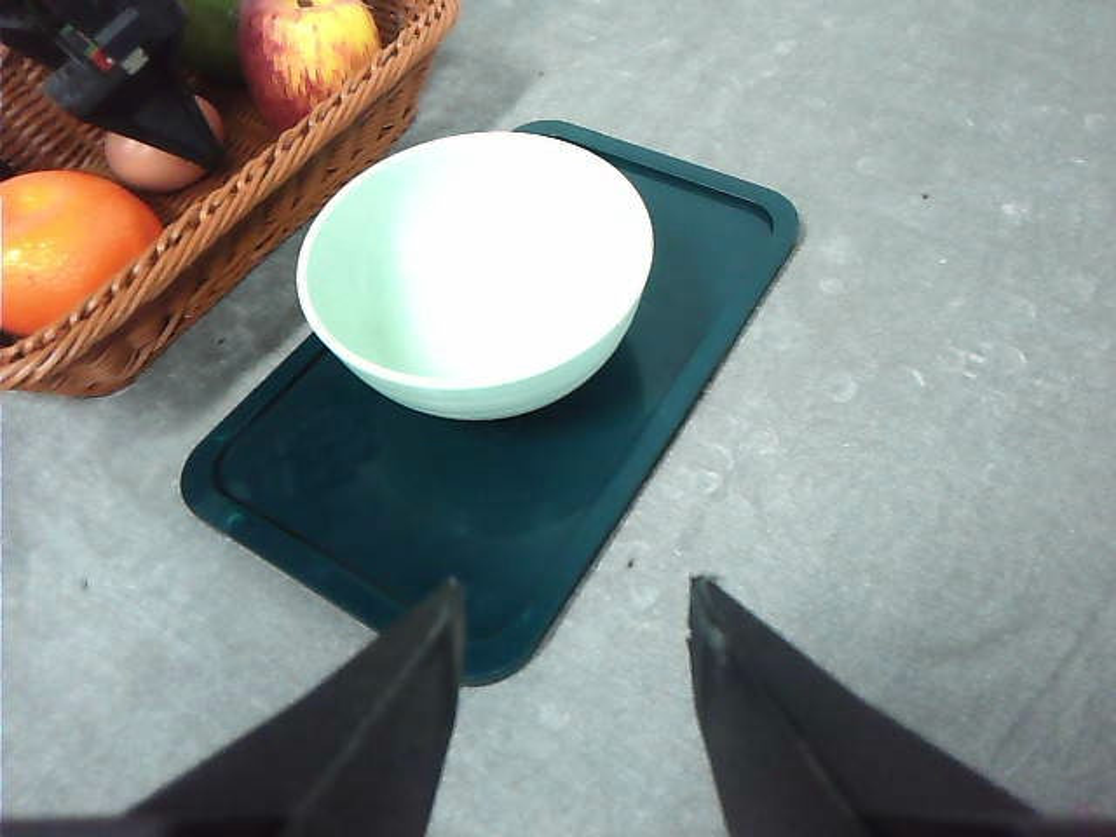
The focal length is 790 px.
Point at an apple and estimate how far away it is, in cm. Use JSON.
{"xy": [300, 47], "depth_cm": 36.5}
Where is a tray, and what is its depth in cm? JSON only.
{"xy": [374, 497], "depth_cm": 30.7}
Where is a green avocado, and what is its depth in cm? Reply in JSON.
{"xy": [211, 53], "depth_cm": 42.2}
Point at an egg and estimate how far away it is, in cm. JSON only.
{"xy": [145, 166], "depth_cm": 37.5}
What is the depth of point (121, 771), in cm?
26.0
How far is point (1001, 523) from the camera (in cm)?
28.8
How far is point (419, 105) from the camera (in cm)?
44.9
